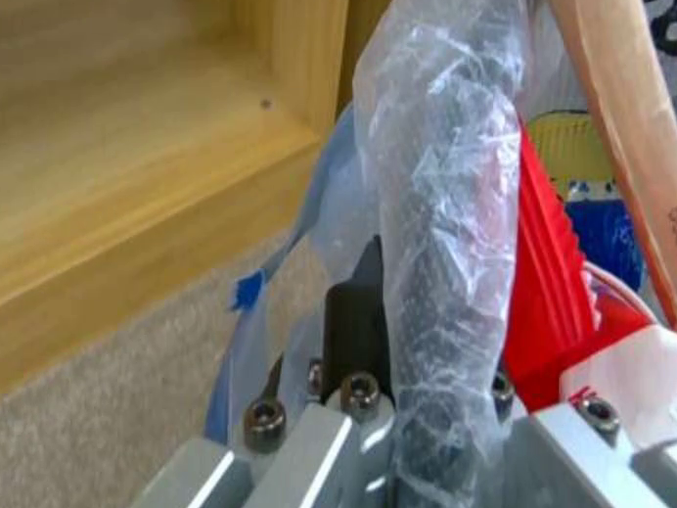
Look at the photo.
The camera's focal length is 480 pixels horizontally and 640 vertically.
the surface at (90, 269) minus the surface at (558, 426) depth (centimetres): 37.4
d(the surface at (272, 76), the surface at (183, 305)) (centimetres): 24.5
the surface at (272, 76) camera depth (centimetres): 62.3
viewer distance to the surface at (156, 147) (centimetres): 53.1
